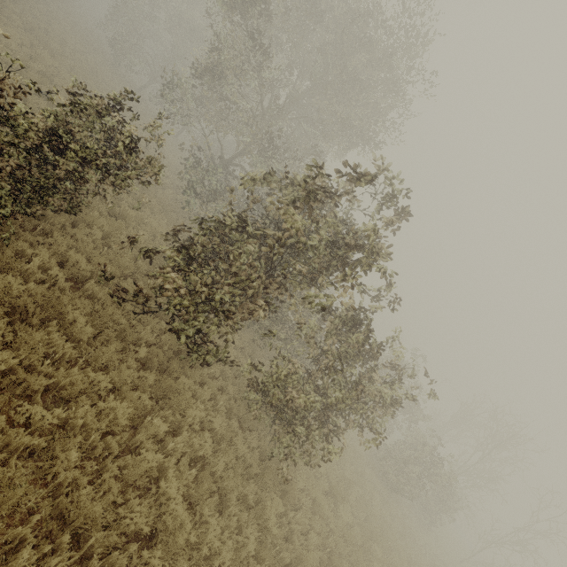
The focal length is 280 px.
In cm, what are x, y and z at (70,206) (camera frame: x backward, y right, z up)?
(-666, -501, 180)

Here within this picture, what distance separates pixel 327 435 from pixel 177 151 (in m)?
31.9

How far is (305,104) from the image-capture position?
19438mm

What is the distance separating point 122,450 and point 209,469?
2258mm

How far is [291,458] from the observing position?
315 inches

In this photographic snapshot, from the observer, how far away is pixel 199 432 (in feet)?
22.8

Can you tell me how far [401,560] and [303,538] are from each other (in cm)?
844

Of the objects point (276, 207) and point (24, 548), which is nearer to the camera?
point (24, 548)

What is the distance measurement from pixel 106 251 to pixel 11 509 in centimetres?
674

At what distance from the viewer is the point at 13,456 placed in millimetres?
3947

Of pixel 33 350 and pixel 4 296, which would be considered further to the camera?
pixel 4 296

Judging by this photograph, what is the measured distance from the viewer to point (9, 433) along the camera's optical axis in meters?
3.84

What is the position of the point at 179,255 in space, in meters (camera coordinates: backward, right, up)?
(-6.47, -2.38, 0.64)

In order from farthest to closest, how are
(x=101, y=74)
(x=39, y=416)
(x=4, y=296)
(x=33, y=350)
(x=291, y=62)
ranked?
1. (x=101, y=74)
2. (x=291, y=62)
3. (x=4, y=296)
4. (x=33, y=350)
5. (x=39, y=416)

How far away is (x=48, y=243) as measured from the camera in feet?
23.3

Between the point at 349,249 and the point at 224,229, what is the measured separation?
11.0 ft

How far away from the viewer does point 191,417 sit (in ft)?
22.1

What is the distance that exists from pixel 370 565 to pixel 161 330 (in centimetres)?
1059

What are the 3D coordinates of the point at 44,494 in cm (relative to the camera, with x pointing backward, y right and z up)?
(-405, -341, -302)

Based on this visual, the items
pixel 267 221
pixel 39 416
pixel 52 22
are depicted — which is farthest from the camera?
pixel 52 22

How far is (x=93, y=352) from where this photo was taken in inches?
228

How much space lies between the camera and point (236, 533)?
647cm

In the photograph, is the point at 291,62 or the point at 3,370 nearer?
the point at 3,370
